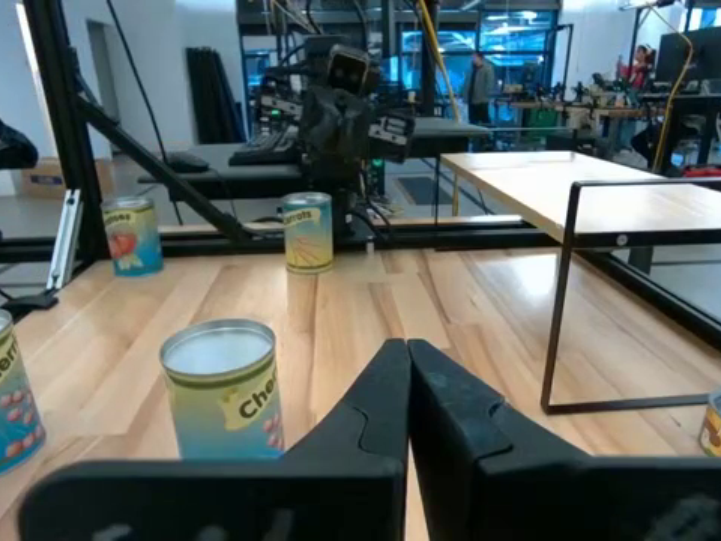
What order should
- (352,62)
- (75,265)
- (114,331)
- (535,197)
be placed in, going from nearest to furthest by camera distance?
(535,197), (114,331), (352,62), (75,265)

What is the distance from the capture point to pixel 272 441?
297mm

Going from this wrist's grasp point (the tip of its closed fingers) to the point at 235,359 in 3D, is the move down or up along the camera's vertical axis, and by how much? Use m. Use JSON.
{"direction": "down", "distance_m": 0.032}

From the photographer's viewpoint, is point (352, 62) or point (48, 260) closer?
point (352, 62)

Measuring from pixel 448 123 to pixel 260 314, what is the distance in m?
0.862

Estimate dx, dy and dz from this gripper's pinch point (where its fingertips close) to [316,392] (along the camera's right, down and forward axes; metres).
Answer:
(-0.049, 0.083, 0.298)

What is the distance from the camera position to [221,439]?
0.274 meters

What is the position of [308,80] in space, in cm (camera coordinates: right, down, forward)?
(-6.3, -22.9, 58.7)

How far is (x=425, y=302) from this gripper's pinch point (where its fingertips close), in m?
0.467

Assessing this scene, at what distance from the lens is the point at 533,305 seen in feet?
1.845

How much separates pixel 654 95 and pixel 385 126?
422.2cm

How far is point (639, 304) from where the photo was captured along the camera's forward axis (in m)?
0.557

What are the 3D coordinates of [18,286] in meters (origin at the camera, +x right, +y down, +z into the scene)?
(-0.448, 0.021, 0.635)

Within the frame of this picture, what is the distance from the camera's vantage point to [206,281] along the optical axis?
648mm

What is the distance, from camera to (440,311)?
549 millimetres

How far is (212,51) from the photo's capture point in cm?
457.2

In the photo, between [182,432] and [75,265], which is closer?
[182,432]

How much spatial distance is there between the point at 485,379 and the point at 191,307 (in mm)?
347

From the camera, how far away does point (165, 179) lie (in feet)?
2.321

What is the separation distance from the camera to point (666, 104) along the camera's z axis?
3.825 m

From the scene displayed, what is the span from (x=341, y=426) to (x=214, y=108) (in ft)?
16.913

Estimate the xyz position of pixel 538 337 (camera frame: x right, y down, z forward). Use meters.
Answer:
(0.180, 0.068, 0.489)

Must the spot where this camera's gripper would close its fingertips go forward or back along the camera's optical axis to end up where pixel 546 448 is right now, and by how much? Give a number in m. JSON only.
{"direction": "back", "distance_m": 0.049}

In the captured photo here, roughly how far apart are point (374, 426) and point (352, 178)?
0.686 m

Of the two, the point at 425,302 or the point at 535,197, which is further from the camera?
the point at 425,302

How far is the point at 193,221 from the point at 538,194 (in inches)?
25.22

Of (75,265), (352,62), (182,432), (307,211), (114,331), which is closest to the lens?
(182,432)
